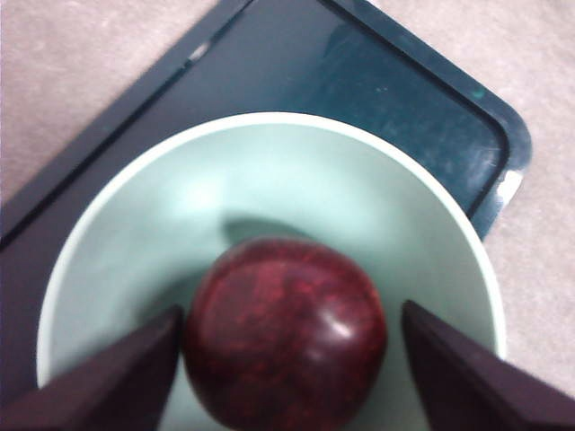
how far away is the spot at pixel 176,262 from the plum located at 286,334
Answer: Approx. 2.6 in
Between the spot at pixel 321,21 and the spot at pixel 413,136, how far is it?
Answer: Approx. 2.9 in
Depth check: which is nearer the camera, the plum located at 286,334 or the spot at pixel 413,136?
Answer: The plum located at 286,334
